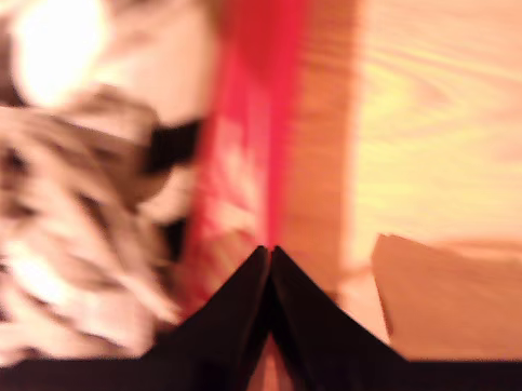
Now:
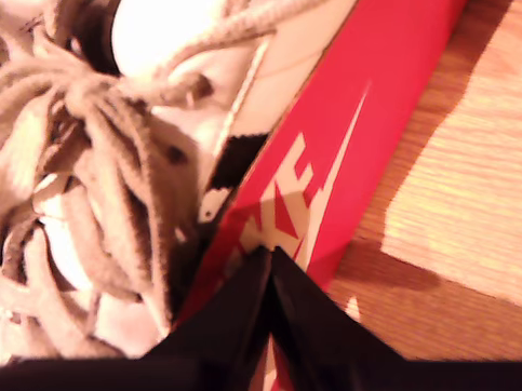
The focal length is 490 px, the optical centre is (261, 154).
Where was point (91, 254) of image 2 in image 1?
moved
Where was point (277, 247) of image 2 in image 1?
on the gripper
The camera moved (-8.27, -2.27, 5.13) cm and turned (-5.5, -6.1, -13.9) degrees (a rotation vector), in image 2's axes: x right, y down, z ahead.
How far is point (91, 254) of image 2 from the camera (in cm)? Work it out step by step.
Same point in image 1: it moved, so can't triangulate
Depth: about 10.6 cm
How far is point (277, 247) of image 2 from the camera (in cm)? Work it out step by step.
Same point in image 1: it moves with the camera, so can't triangulate
Depth: about 13.0 cm
